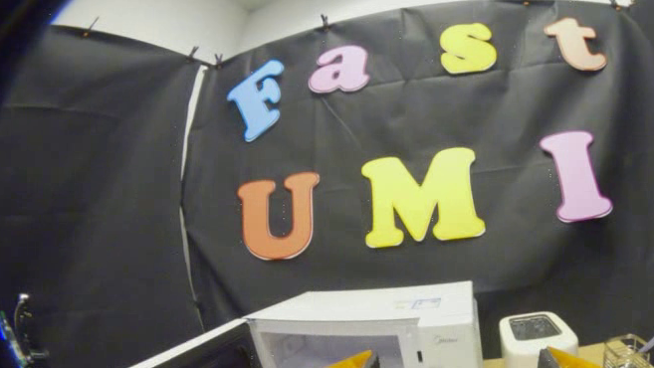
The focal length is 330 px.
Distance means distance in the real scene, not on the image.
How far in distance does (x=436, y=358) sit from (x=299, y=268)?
26.10 inches

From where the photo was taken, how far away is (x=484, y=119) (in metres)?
0.877

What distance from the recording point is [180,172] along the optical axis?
1164mm

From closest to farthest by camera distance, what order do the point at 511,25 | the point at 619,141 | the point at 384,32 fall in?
the point at 619,141 → the point at 511,25 → the point at 384,32

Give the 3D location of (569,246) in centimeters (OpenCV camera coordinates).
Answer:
(63.6, 17.7, 65.5)

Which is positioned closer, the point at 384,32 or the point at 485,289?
the point at 485,289

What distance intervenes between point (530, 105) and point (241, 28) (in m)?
1.432

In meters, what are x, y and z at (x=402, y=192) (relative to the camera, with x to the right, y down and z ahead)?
(0.224, 0.028, 0.932)

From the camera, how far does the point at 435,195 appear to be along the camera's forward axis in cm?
88.5

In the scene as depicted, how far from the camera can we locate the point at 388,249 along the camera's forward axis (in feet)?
2.969

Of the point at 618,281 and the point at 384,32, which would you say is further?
the point at 384,32

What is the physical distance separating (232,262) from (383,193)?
1.868ft

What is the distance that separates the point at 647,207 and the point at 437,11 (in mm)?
1100

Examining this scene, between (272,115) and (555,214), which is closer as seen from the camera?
(555,214)

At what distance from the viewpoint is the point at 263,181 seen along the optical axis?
1091mm

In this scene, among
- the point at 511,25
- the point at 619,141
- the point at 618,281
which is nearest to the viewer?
the point at 618,281

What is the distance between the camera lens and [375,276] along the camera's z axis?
89.7cm

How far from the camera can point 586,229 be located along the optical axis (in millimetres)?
640

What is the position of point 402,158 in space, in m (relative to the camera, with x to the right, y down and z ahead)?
(0.228, -0.090, 0.961)

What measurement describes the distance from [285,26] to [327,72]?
456mm

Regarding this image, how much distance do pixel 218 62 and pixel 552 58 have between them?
1350 mm

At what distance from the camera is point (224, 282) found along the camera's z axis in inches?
40.34

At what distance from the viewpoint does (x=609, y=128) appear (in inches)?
25.73
